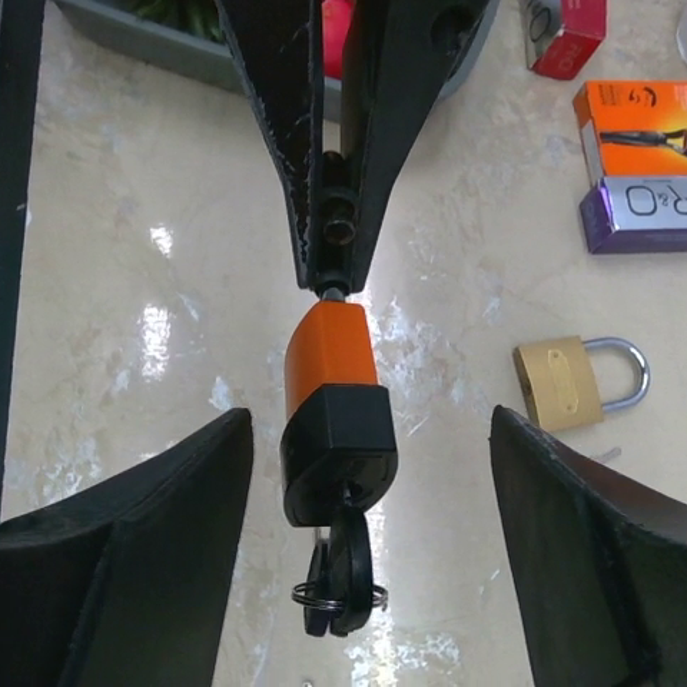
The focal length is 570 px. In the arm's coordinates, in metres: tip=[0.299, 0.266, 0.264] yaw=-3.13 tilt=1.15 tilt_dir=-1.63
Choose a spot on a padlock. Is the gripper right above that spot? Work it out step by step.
Padlock: at (554, 368)
Where the gripper would land: (370, 419)
Error right in the picture ≈ 0.166 m
Error up in the picture ≈ 0.076 m
Picture right, in the arm's axes = (cos(yaw), sin(yaw)) = (cos(-3.13), sin(-3.13)) = (-1.000, -0.012)
Picture up, in the arm's axes = (-sin(yaw), cos(yaw)) = (0.012, -1.000)
Move = error right × picture right + error up × picture up = 0.166 × (-1.000, -0.012) + 0.076 × (0.012, -1.000) = (-0.165, -0.078) m
Target = tip + move = (0.299, 0.266) + (-0.165, -0.078) = (0.134, 0.188) m
Distance to move = √((-0.165)² + (-0.078)²) = 0.183 m
Lined up (within 0.02 m)? 0.183 ≥ 0.02, so no
